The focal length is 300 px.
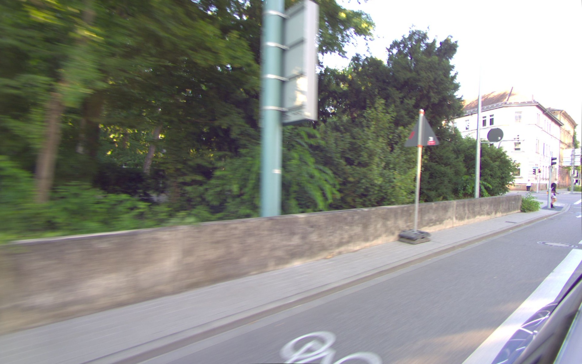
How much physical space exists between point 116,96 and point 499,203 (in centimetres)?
1384

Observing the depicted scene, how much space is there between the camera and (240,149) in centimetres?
698

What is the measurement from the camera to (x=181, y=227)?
243 inches

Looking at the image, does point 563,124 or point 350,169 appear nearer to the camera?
point 350,169

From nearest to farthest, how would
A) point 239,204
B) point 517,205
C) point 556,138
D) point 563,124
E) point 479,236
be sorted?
point 239,204 → point 479,236 → point 517,205 → point 556,138 → point 563,124

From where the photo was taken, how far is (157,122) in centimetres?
768

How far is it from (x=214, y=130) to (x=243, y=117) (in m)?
4.22

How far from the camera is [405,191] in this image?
9.90 meters

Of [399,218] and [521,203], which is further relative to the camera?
[521,203]

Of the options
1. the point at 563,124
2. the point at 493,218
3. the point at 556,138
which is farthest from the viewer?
the point at 563,124

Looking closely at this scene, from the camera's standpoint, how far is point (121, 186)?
11753mm

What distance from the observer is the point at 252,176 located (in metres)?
6.25

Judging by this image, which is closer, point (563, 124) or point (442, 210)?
point (442, 210)

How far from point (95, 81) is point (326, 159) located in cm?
575

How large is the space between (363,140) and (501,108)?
47.1 m

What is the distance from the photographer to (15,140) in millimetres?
5956

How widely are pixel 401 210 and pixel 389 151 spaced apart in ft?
9.91

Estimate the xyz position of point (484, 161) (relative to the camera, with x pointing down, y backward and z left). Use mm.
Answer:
(-806, -14447, -9470)

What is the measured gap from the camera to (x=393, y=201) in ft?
27.8

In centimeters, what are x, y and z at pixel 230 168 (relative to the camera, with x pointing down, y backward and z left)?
(-21, -677, 126)

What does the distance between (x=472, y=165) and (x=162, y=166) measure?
14.1 meters

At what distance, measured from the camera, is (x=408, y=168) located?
954cm

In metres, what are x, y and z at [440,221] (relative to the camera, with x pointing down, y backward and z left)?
(1.18, -8.51, -4.33)
